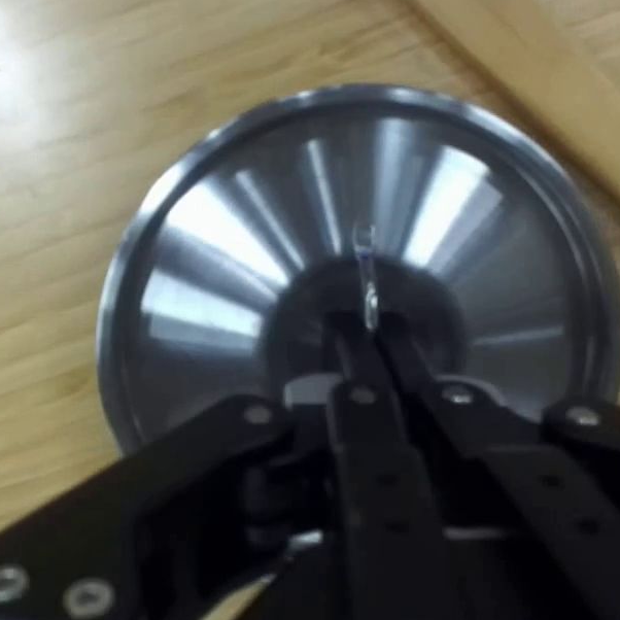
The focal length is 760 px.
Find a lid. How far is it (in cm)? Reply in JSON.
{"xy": [362, 179], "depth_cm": 17.6}
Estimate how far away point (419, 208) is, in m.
0.176
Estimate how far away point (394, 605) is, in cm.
7.3
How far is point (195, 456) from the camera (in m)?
0.109
